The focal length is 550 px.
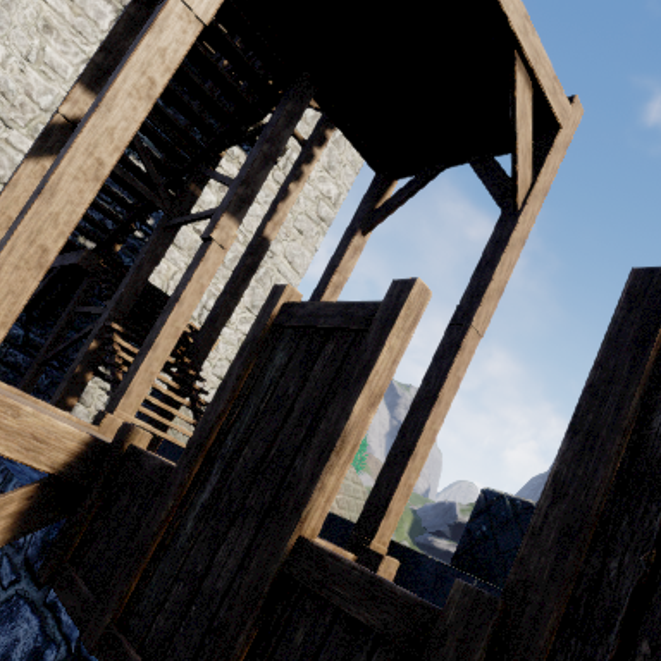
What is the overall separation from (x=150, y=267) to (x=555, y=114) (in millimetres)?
6238

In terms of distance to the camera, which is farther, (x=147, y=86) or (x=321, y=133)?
(x=321, y=133)

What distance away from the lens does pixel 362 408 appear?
7.53ft

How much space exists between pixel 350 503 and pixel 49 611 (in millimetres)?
5469

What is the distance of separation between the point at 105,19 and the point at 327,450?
47.0 ft

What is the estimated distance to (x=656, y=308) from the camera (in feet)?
5.31

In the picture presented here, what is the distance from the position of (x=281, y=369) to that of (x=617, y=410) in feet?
5.82

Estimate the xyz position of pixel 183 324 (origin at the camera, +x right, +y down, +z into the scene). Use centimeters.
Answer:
(-185, -2, 717)

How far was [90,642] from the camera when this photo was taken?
2.62 m

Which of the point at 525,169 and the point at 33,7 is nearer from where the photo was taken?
the point at 525,169

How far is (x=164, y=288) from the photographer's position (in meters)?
14.4

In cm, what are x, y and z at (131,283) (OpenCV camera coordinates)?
(-313, -67, 911)

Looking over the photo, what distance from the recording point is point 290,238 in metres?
16.7

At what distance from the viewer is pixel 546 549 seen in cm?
141

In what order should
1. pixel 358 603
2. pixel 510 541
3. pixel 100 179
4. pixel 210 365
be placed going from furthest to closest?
pixel 210 365, pixel 510 541, pixel 100 179, pixel 358 603

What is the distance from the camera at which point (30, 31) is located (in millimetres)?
12685

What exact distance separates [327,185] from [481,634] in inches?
668

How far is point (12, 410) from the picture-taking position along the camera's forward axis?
3337 millimetres

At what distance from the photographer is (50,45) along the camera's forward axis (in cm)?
1295

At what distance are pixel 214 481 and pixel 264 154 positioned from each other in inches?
233

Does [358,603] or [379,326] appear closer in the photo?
[358,603]

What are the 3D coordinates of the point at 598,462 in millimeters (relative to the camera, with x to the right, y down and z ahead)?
(744, 368, 1459)

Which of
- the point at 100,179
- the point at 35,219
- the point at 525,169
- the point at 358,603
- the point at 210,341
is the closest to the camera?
the point at 358,603
